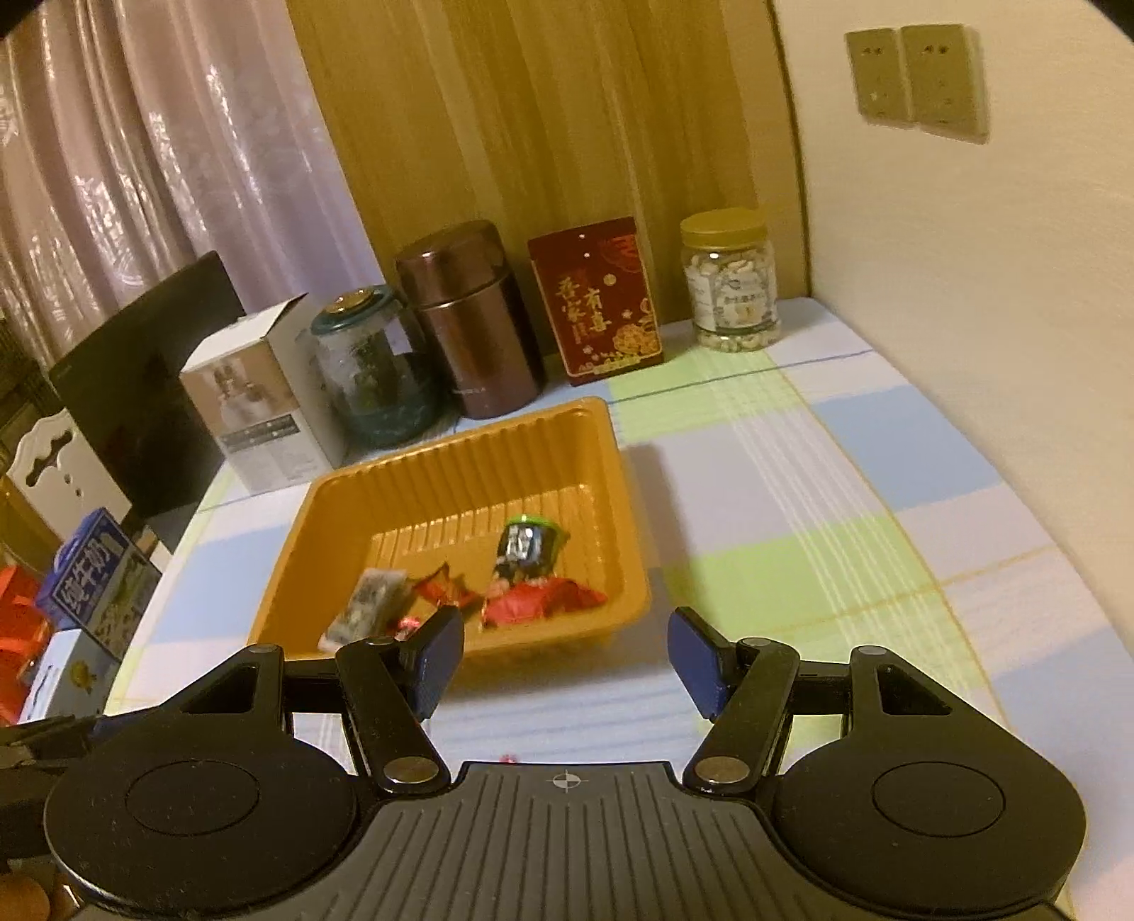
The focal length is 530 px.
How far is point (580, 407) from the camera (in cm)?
41.0
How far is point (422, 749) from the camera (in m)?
0.062
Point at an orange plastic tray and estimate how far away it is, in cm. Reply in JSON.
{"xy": [434, 503], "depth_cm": 44.9}
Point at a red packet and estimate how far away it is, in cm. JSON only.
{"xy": [588, 270], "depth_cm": 48.1}
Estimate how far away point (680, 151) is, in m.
0.486
